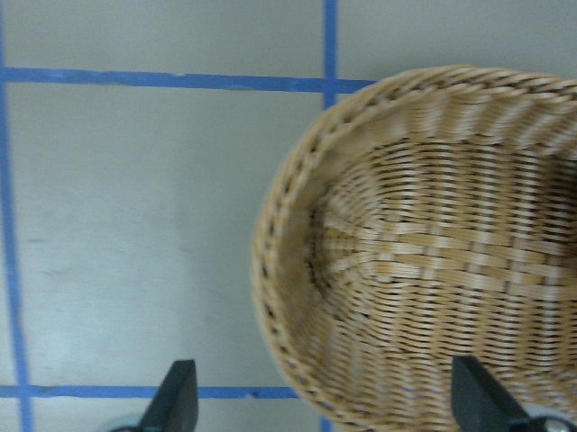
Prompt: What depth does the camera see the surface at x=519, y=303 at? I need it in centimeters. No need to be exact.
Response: About 31 centimeters from the camera.

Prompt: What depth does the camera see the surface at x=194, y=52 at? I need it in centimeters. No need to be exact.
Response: About 31 centimeters from the camera.

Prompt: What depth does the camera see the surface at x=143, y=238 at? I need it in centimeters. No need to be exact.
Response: About 32 centimeters from the camera.

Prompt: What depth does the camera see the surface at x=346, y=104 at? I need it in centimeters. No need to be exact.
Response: About 25 centimeters from the camera.

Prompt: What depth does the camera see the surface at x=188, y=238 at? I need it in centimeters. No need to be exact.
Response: About 32 centimeters from the camera.

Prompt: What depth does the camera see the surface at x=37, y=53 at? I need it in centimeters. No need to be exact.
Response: About 31 centimeters from the camera.

